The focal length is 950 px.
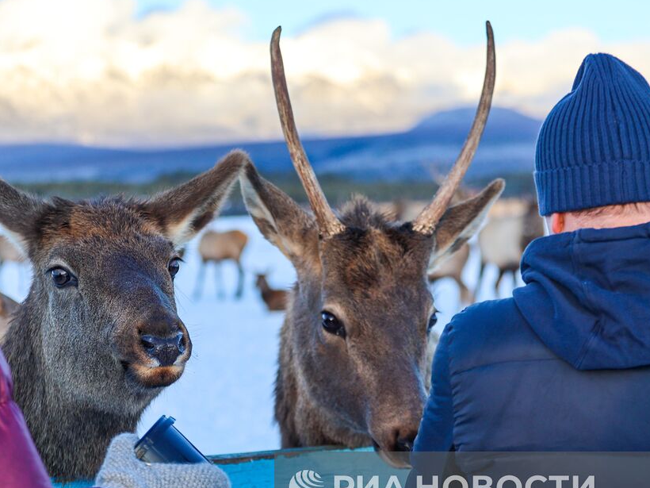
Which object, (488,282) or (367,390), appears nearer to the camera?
(367,390)

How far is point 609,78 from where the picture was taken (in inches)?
81.6

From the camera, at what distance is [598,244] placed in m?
1.90

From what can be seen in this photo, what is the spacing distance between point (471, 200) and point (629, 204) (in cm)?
221

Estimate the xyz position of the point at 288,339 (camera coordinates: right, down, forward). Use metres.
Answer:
(-0.17, 0.43, 4.28)

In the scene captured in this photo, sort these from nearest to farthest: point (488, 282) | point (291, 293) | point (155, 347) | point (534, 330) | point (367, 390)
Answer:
point (534, 330) → point (155, 347) → point (367, 390) → point (291, 293) → point (488, 282)

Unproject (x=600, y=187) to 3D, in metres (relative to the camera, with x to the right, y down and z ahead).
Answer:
(0.57, -0.12, 2.00)

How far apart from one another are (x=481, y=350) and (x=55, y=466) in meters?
1.79

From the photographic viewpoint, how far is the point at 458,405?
6.56 feet

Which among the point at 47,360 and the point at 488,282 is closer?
the point at 47,360

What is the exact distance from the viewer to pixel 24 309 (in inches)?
139

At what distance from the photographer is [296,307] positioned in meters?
4.18

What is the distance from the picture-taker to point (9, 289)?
2643 centimetres

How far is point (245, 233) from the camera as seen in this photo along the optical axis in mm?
26113

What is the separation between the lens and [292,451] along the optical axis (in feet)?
10.8

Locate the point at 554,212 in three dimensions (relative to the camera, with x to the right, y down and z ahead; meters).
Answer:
(0.49, -0.07, 2.08)

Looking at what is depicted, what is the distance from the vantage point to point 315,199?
388 centimetres

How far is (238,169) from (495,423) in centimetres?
192

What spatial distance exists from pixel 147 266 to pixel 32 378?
1.92 ft

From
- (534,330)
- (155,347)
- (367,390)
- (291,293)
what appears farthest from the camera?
(291,293)

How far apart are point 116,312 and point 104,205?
626mm

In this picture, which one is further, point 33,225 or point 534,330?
point 33,225

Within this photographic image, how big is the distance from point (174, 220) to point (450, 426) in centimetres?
173
